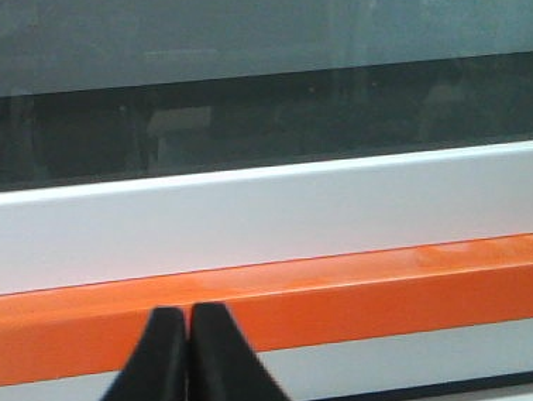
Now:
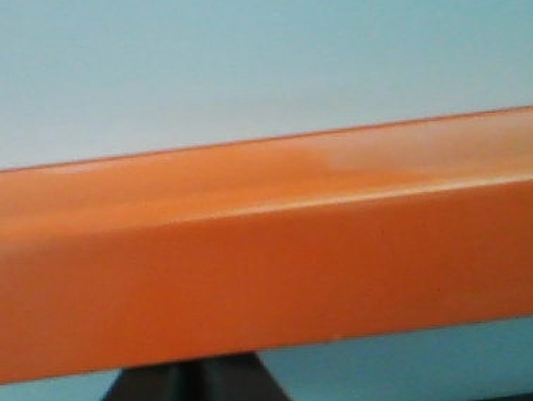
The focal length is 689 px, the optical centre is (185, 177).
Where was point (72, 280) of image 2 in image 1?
[105, 323]
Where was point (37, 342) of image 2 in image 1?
[89, 348]
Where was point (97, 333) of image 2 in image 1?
[114, 345]
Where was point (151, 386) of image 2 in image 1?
on the gripper
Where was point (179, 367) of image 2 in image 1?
on the gripper
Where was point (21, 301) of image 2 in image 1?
[84, 331]
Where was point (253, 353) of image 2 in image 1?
on the gripper
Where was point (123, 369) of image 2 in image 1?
on the gripper
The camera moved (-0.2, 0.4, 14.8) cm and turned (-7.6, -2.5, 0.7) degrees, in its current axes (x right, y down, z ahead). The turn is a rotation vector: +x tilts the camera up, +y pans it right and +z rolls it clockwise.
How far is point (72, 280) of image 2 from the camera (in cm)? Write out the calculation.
Match in image 1: (105, 323)
Lens distortion: small
Without the rotation = (105, 323) rotated by (7.6, 2.5, -0.7) degrees = (138, 230)
Shift in x = 138 − 72 = 66 px
Pixels from centre = 138 − 185 = -47 px
Depth = (focal length × move right − pixels from centre × move ahead) / shift = (689 × (-0.2) − (-47) × 14.8) / 66 = (-137.8 − (-695.6)) / 66 = 557.8 / 66 = 8.5 cm
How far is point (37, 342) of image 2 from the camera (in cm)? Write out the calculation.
Match in image 1: (89, 348)
Lens distortion: small
Without the rotation = (89, 348) rotated by (7.6, 2.5, -0.7) degrees = (123, 254)
Shift in y = 254 − 342 = -88 px
Pixels from centre = 254 − 177 = 77 px
Depth = (focal length × move down − pixels from centre × move ahead) / shift = (689 × 0.4 − 77 × 14.8) / (-88) = (275.6 − 1139.6) / (-88) = -864 / (-88) = 9.8 cm
